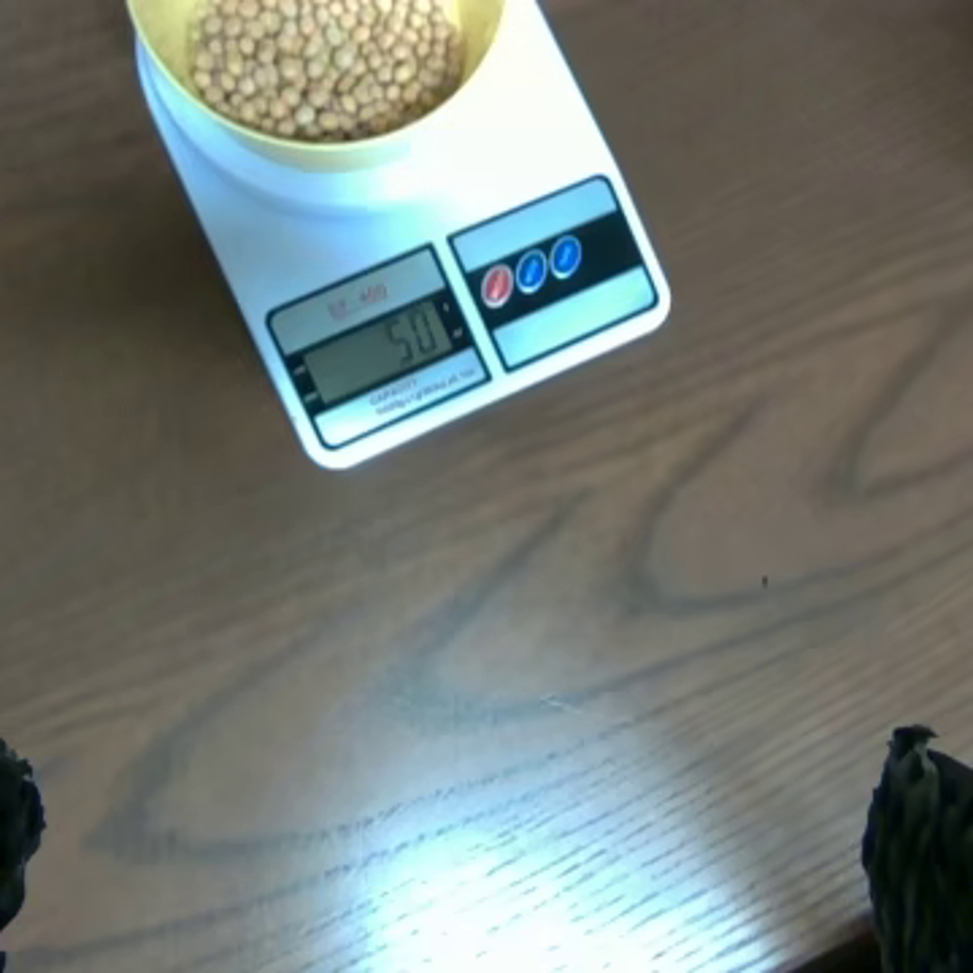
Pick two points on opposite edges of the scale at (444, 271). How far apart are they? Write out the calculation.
Real size ≈ 15.0 cm
Edge pixels: (222, 266), (584, 103)
Size in the image = √((584 - 222)² + (266 - 103)²) = 397 px
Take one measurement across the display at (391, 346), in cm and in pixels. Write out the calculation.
Real size ≈ 5.2 cm
Edge pixels: (315, 380), (444, 323)
Size in the image = √((444 - 315)² + (380 - 323)²) = 141 px
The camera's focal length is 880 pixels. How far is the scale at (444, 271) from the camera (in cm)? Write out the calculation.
Depth = focal length · real size / size in the image = 880 · 15.0 / 397 = 33.2 cm
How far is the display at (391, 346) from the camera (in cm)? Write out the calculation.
Depth = focal length · real size / size in the image = 880 · 5.2 / 141 = 32.5 cm
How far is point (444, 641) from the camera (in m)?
0.33
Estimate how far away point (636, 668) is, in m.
0.34
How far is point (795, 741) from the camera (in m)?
0.34
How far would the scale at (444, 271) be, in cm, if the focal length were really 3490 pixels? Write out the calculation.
Depth = focal length · real size / size in the image = 3490 · 15.0 / 397 = 131.9 cm
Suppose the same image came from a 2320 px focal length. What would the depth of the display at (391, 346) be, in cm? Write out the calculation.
Depth = focal length · real size / size in the image = 2320 · 5.2 / 141 = 85.6 cm
